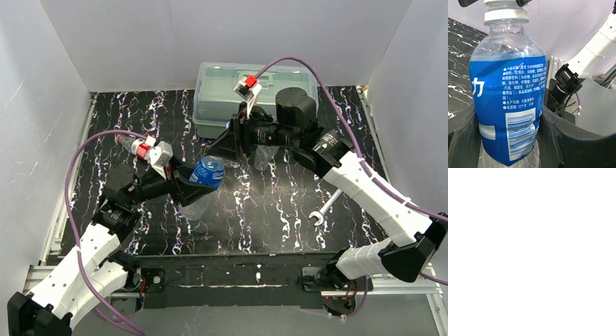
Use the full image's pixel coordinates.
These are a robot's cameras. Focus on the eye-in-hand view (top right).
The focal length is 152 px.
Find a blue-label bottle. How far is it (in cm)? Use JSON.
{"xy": [508, 98], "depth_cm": 9.0}
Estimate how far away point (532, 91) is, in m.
0.094
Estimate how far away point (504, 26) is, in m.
0.097
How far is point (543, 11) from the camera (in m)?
0.675
